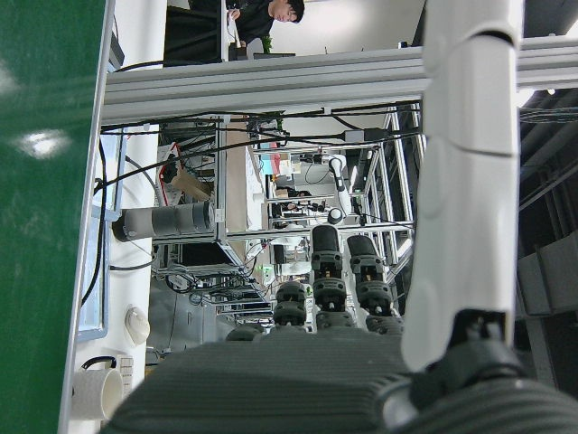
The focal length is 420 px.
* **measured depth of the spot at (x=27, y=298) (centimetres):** 26.5
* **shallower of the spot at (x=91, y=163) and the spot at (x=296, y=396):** spot at (x=296, y=396)
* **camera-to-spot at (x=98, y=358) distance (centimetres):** 80.0
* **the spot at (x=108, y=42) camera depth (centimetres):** 39.7
